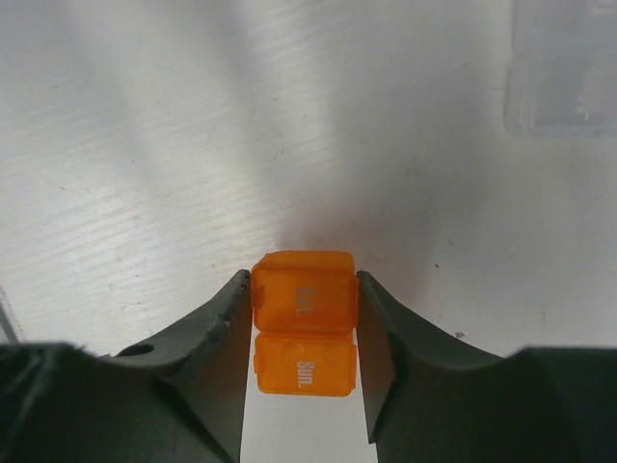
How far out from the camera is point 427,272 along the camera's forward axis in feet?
0.55

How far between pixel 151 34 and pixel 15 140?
3.49 inches

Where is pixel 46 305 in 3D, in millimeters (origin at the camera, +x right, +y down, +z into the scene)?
(-145, 39, 204)

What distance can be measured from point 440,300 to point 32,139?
0.21 meters

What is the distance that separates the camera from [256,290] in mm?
140

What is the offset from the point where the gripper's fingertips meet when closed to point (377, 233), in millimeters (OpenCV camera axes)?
(31, -18, 16)

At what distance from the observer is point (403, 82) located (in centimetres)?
14.8

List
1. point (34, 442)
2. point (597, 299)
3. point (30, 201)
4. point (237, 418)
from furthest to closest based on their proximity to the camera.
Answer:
point (30, 201) > point (597, 299) > point (237, 418) > point (34, 442)

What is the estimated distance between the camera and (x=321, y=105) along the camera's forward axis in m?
0.15

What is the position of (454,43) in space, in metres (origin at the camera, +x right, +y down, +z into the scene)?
(0.055, -0.073, 0.142)

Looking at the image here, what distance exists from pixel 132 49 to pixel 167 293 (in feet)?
0.37

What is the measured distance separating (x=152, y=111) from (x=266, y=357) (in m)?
0.12

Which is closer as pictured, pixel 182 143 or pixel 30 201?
pixel 182 143

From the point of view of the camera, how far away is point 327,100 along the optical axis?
0.506 feet

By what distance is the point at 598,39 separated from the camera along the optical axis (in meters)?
0.12

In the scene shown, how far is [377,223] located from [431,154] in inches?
1.42

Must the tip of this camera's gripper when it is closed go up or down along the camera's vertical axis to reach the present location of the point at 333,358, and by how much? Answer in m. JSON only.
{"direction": "down", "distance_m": 0.030}

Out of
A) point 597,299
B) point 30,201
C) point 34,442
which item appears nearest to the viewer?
point 34,442

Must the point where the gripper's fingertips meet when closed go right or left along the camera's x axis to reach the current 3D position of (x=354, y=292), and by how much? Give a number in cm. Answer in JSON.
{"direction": "right", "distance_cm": 1.8}

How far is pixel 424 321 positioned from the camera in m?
0.09

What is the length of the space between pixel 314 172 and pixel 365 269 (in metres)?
0.05

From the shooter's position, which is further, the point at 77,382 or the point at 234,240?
the point at 234,240

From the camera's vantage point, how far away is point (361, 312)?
134mm

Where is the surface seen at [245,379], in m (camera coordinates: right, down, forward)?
(-0.021, 0.048, 0.123)

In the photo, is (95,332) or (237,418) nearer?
(237,418)

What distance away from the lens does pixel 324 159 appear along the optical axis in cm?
16.1

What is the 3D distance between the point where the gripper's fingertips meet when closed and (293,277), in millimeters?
12
